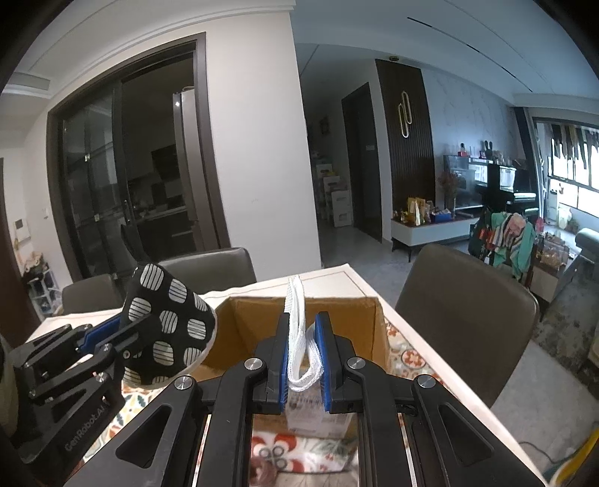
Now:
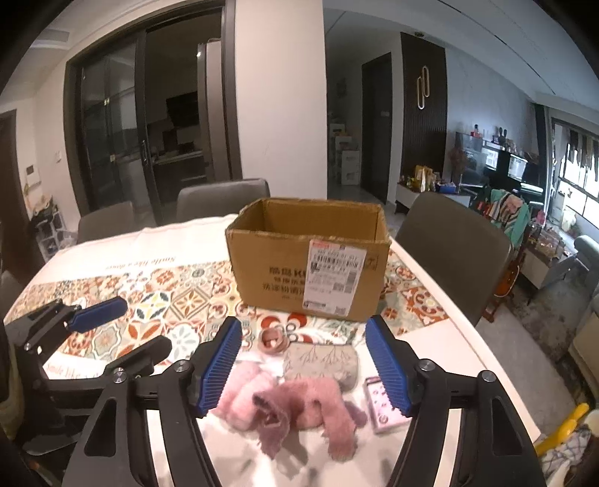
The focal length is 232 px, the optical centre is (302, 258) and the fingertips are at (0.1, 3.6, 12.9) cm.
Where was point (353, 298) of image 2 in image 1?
[350, 421]
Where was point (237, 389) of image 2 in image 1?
out of view
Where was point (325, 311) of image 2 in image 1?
[316, 434]
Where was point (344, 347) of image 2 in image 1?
[341, 475]
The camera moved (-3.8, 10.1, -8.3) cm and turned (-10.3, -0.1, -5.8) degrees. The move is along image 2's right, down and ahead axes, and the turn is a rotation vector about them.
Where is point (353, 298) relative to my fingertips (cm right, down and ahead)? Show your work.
Match in image 1: (350, 421)
Lens distortion: too large to triangulate
Estimated depth ~ 32.9 cm
Right of the camera ~ 7.4 cm
Down from the camera ~ 5.9 cm
Offset = (right, down, depth) - fingertips = (7.4, 5.9, 32.9) - (0.1, 3.6, 12.9) = (7.3, 2.3, 20.0) cm
Between the fingers? no
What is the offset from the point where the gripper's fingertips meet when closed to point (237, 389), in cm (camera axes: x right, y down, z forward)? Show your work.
Match in image 1: out of view, so can't triangulate
Estimated depth ~ 21.1 cm
Right of the camera ~ -7.0 cm
Down from the camera ~ 14.0 cm
Offset = (right, down, depth) - fingertips = (-7.0, 14.0, 21.1) - (0.1, 3.6, 12.9) = (-7.1, 10.4, 8.2) cm
Between the fingers? no
